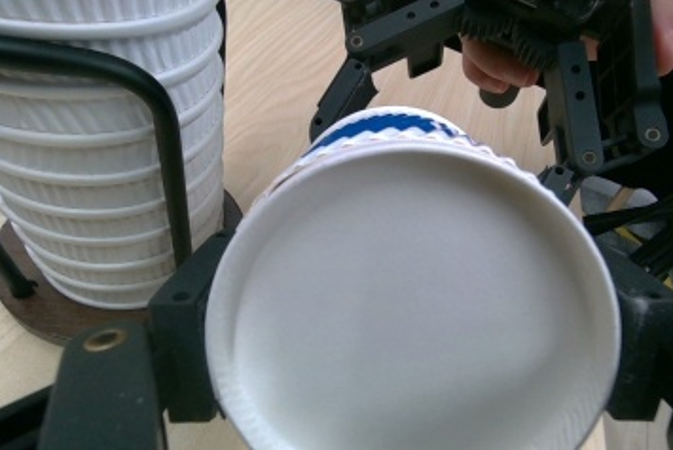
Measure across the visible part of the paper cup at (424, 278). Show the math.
Physical span: about 6.0 cm
Edge pixels: (215, 278), (607, 278)
Apparent span = 607 - 215 = 392 px
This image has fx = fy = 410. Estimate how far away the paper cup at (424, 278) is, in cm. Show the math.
Distance = focal length * physical span / apparent span = 410 * 6.0 / 392 = 6.3 cm
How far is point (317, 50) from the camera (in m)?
0.397
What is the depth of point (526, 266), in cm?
6.4
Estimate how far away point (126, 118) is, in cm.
10.7
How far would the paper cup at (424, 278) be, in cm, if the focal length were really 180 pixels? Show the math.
Distance = focal length * physical span / apparent span = 180 * 6.0 / 392 = 2.8 cm
